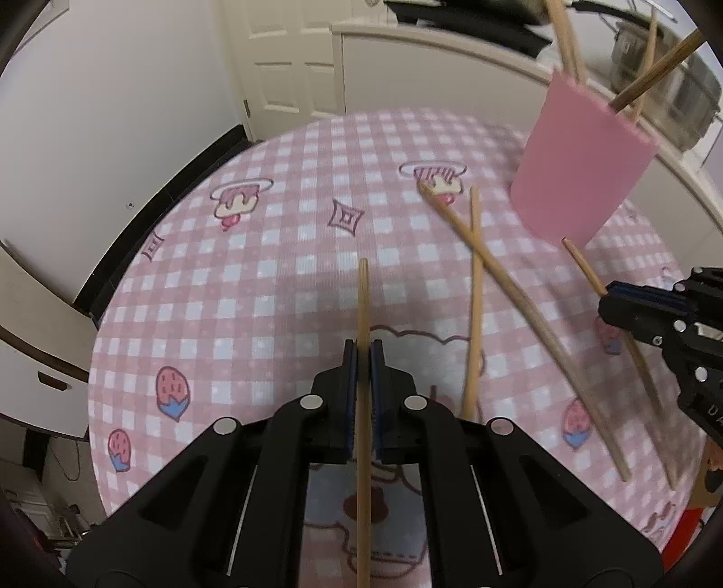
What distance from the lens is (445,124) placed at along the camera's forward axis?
242mm

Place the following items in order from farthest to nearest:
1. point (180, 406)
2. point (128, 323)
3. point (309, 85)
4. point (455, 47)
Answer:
point (309, 85) → point (455, 47) → point (128, 323) → point (180, 406)

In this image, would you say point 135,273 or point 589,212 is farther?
point 135,273

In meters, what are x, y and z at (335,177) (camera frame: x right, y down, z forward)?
(-0.021, -0.076, 0.200)

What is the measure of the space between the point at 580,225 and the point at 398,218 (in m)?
0.128

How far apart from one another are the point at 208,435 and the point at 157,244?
17.8cm

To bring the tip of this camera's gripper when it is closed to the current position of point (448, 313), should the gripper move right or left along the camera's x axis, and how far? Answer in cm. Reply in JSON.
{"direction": "right", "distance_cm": 4.6}

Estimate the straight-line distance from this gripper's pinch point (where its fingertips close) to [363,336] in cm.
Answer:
0.7

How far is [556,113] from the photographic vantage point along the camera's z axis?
0.370 feet

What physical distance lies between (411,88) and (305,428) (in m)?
0.477

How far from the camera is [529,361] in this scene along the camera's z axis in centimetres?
13.0

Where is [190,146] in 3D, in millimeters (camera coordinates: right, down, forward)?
(-912, -697, 1151)

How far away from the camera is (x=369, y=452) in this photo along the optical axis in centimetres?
10.7

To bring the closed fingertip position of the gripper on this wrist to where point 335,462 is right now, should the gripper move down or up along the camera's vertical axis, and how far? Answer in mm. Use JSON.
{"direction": "down", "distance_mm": 18}

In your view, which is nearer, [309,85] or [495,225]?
[495,225]

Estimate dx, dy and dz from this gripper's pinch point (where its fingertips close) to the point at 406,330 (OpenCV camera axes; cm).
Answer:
(2.2, -0.8, 1.1)

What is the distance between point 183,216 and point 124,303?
8.4 centimetres

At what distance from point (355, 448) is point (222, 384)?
2.97 inches

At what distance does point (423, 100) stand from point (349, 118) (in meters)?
0.224

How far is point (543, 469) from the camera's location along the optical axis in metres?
0.046

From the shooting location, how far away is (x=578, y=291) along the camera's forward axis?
0.490ft

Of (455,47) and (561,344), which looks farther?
(455,47)

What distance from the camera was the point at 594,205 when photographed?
0.125 m

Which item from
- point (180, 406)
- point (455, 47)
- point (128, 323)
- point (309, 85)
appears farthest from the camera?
point (309, 85)

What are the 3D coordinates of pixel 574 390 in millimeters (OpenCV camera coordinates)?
(122, 65, 118)

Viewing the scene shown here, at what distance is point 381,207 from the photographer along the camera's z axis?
0.600 ft

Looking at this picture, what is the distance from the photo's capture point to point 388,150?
0.216 m
